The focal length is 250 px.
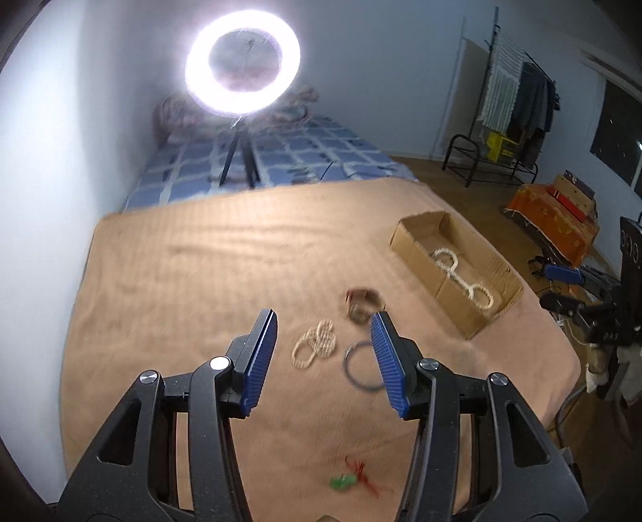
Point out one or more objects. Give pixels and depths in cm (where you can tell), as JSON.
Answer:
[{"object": "cream bead bracelet", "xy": [480, 295]}, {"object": "cardboard box", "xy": [462, 313], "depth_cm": 34.5}, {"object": "brown cuff", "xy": [363, 301], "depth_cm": 38.4}, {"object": "tan blanket", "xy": [193, 281], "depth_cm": 37.2}, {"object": "small pale bead bracelet", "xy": [315, 343]}, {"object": "dark thin bangle", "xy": [361, 370]}]

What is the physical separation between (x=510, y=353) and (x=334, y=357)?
1.059ft

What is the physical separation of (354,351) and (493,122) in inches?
89.03

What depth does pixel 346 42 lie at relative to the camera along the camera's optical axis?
47.70 inches

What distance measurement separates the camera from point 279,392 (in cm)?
26.7

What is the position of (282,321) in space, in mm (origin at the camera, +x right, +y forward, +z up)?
(-57, 346, -97)

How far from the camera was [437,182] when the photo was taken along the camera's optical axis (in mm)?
1708

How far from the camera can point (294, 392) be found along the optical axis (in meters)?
0.269

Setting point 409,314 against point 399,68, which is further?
point 399,68

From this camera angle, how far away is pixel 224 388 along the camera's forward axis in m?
0.067

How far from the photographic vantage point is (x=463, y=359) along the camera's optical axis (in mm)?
317

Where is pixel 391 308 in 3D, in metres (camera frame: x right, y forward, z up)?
(0.113, 0.381, -0.089)

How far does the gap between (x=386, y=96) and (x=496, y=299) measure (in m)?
1.773

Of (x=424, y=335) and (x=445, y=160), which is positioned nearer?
(x=424, y=335)

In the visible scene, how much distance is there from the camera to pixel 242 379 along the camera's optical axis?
0.070 meters

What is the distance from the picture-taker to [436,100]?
1.713 m

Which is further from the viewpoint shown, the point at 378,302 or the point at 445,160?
the point at 445,160

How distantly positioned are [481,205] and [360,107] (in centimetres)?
116.0
